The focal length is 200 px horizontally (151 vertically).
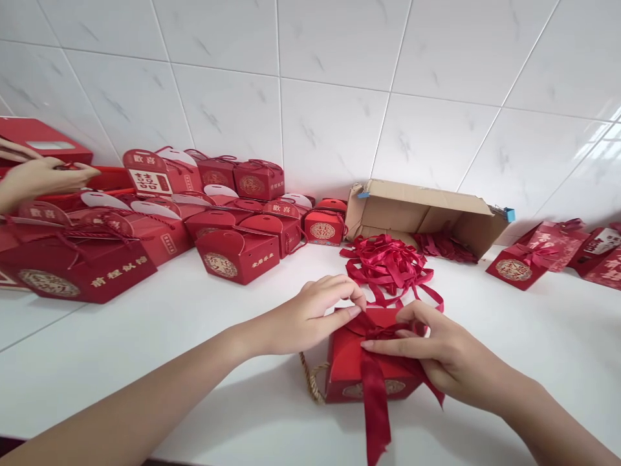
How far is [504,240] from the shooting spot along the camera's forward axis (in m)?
0.56

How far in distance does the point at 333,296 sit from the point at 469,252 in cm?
46.4

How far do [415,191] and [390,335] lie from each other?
410 mm

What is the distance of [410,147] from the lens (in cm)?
48.1

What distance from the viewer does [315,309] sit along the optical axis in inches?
7.68

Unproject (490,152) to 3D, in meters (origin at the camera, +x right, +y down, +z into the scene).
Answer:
(0.444, -0.270, 0.420)

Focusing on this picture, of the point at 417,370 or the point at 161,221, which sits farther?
the point at 161,221

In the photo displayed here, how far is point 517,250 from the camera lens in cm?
37.4

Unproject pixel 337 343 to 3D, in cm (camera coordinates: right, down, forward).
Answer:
(2.8, 14.7, 20.5)

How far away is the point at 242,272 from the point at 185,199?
0.30m

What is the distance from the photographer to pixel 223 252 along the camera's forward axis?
364mm

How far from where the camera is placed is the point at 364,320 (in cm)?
21.2

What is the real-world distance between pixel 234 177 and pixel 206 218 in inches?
7.54

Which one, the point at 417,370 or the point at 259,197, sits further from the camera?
the point at 259,197

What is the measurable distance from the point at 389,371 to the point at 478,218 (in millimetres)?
515

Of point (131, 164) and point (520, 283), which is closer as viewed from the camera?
point (520, 283)

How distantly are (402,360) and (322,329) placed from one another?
0.281ft

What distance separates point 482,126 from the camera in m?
0.40

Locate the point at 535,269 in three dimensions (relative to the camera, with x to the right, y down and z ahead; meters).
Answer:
(0.466, 0.103, 0.329)

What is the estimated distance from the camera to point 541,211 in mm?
456

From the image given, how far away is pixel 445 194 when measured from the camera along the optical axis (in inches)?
17.55
